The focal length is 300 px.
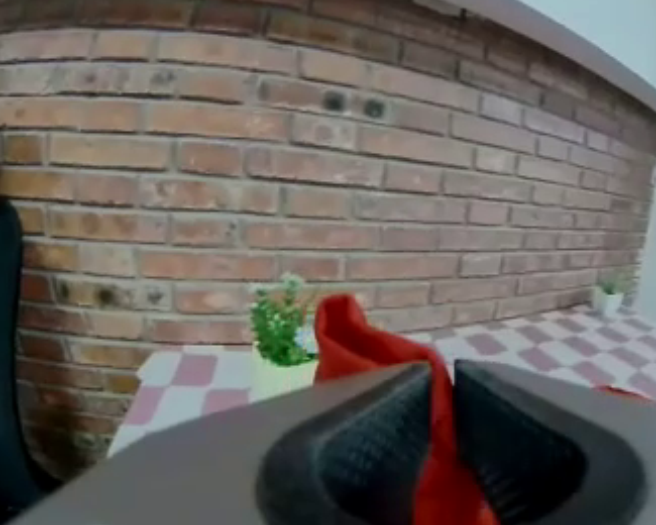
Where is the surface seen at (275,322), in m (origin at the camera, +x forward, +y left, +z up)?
(0.413, 0.069, -0.076)

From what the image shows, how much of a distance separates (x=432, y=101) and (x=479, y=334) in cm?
50.8

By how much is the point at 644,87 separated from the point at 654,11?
25.3 cm

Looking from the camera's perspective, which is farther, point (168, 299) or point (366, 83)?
point (168, 299)

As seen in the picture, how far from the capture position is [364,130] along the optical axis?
509 mm

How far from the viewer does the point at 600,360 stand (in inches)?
17.75

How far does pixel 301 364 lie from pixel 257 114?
0.387 metres

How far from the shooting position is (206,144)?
49.0cm

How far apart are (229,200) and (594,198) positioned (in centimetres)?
90.3

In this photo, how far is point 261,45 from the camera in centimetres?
45.0

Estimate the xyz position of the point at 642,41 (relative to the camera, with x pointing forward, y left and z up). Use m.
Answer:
(0.351, -0.729, 0.545)

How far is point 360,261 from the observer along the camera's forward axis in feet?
1.896

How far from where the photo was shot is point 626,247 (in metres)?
0.688

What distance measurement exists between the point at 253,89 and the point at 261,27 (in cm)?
10.9

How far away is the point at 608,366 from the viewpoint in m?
0.428

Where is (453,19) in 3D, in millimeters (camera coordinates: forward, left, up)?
(452, -214, 484)

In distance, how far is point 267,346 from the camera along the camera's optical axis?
42.8 centimetres

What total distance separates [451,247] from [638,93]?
2.378ft

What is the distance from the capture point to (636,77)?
392 millimetres

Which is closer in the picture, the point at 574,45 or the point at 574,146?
the point at 574,45
